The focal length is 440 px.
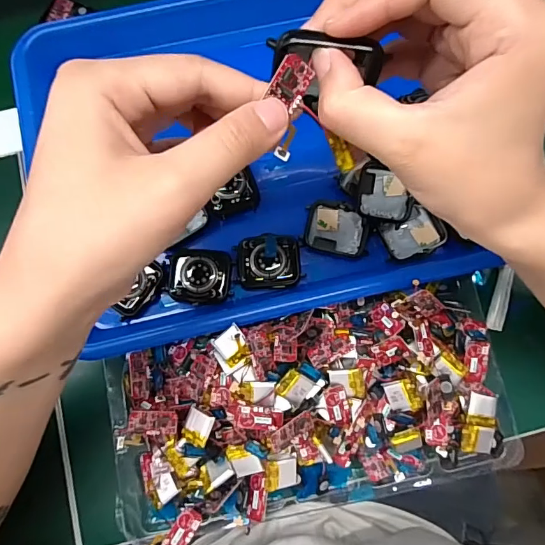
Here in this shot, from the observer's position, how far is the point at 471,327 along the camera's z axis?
30.3 centimetres

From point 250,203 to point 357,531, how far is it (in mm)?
309

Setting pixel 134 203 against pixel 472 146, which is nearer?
pixel 134 203

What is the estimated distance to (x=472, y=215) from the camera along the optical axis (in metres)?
0.179

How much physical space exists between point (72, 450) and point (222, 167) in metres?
0.258

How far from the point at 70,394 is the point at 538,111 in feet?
1.041

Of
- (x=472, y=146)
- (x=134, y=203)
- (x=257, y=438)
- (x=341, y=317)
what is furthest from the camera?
(x=341, y=317)

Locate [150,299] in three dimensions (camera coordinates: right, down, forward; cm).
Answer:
(-8.3, 1.8, 29.8)

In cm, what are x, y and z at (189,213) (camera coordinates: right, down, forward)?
(-2.8, -1.9, 14.5)

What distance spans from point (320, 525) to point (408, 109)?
15.00 inches

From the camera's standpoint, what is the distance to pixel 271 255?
299 mm

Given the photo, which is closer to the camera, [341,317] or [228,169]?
[228,169]

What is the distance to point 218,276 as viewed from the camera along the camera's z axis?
29.7 cm

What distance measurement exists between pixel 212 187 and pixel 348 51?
77 mm

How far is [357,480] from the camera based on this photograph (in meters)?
0.296

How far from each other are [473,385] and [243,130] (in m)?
0.240

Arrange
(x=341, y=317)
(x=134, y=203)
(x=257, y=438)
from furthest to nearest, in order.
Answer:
(x=341, y=317) > (x=257, y=438) > (x=134, y=203)

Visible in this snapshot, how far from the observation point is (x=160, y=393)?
292 millimetres

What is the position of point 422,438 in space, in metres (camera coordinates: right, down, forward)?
(0.095, 0.105, 0.286)

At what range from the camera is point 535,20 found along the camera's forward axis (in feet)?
0.454

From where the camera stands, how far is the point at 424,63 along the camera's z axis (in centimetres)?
19.5

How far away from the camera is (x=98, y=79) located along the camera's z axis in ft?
0.455

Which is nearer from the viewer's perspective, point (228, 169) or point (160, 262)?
point (228, 169)
